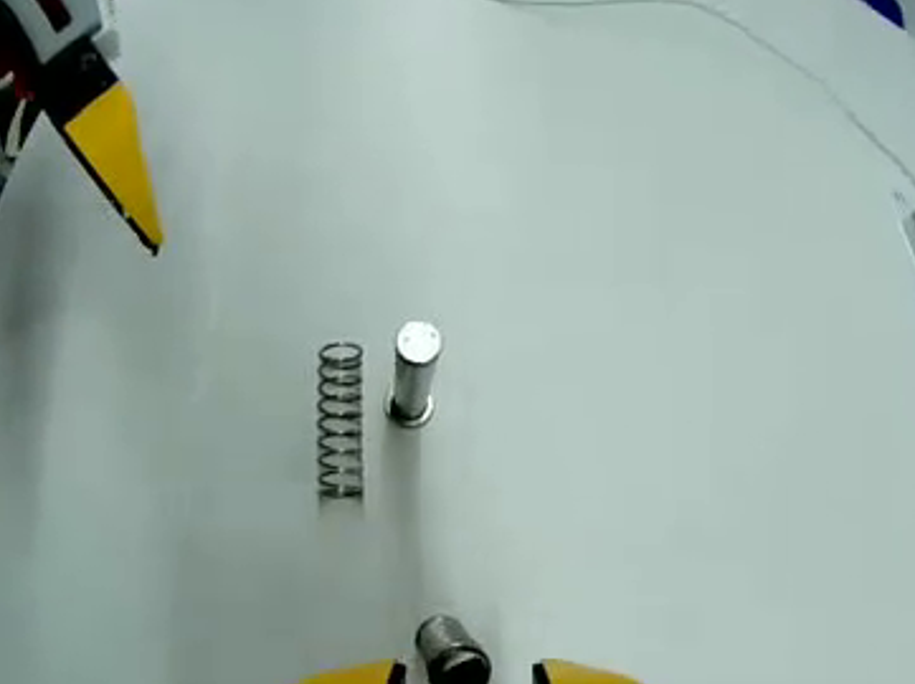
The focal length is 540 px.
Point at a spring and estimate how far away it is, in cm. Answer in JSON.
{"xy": [340, 383], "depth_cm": 18.5}
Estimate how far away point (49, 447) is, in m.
0.16
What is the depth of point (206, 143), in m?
0.21
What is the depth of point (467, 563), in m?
0.18
